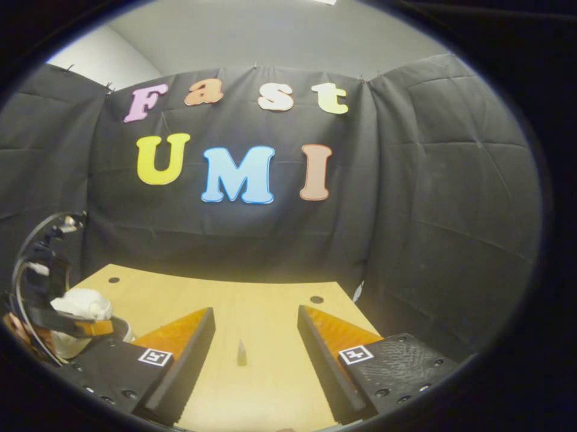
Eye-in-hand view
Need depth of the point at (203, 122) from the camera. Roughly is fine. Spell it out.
eighty-five centimetres

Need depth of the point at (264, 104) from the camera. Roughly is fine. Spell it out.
eighty-nine centimetres

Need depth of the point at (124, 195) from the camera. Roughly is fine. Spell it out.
seventy-nine centimetres

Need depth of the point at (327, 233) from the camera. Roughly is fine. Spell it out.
ninety-four centimetres

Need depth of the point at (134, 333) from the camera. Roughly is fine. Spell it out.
thirty centimetres

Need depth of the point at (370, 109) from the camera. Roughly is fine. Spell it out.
ninety-three centimetres

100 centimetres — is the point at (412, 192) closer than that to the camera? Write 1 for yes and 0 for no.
1

